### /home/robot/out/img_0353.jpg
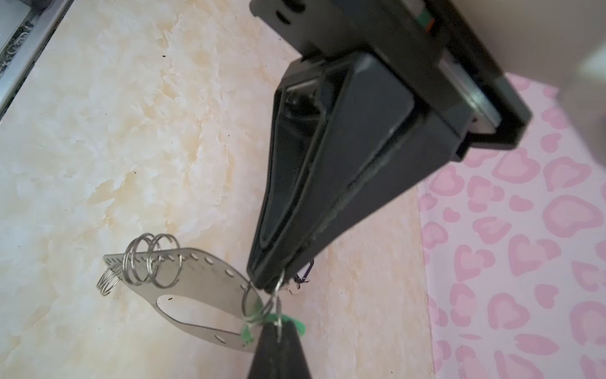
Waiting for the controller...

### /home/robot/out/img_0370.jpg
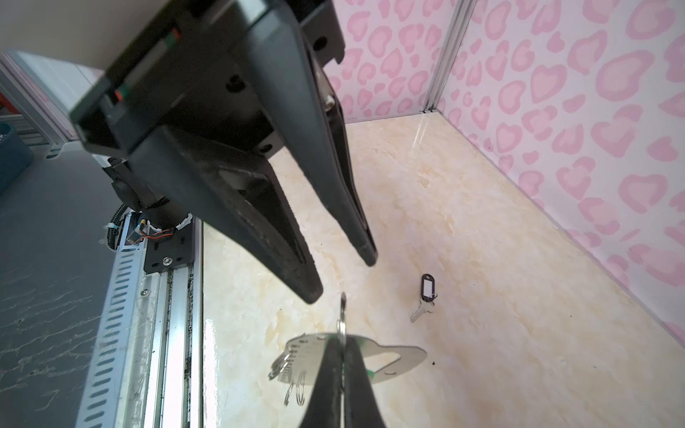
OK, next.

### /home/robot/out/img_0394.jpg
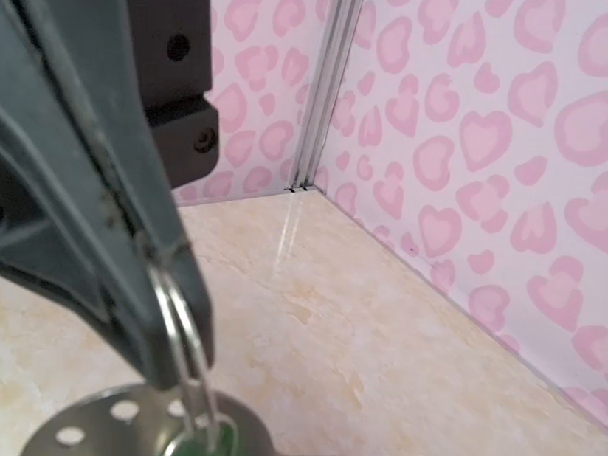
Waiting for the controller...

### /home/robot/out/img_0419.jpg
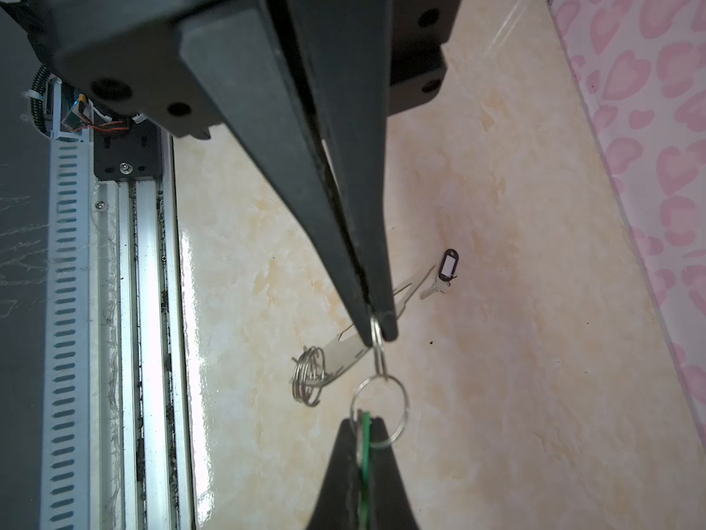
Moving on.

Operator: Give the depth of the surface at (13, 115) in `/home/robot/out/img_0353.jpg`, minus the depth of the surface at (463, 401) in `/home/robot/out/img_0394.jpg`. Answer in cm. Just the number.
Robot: -34.7
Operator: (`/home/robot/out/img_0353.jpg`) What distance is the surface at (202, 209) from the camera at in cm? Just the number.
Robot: 32.0
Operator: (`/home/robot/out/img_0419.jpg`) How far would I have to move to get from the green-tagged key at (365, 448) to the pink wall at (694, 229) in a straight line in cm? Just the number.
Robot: 65.1
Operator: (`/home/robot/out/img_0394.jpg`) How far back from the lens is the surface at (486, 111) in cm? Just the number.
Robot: 70.7
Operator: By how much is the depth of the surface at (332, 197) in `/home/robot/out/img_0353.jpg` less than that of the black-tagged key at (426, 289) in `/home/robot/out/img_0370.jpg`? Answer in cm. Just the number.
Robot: 31.2
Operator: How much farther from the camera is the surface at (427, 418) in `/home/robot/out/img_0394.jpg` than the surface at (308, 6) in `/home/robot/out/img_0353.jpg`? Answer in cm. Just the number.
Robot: 45.3
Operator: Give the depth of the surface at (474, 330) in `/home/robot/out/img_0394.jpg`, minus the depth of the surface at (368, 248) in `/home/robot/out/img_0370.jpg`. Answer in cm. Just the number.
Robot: 58.6
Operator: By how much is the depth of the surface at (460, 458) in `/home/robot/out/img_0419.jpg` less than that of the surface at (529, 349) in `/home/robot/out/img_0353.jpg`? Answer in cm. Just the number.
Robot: 15.3
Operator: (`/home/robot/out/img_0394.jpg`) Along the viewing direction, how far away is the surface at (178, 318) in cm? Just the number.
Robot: 6.1
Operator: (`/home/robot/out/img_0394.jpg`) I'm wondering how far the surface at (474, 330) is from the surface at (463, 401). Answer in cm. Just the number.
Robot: 13.3
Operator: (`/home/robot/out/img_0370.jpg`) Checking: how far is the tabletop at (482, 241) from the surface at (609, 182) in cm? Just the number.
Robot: 25.4
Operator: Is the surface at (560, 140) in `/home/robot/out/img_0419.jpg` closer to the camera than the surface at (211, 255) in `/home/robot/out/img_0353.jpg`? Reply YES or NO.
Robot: NO.
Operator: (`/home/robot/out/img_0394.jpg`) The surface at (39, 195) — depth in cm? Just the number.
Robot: 6.7
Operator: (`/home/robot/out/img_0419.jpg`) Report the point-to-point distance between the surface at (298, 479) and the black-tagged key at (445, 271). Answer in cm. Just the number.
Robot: 30.5
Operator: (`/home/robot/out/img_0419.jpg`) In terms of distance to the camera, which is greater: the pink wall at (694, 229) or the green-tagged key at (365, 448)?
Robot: pink wall
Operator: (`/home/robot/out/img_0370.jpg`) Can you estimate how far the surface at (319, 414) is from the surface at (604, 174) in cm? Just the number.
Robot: 66.0
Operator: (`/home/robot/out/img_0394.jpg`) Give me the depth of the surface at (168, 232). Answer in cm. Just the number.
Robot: 6.6
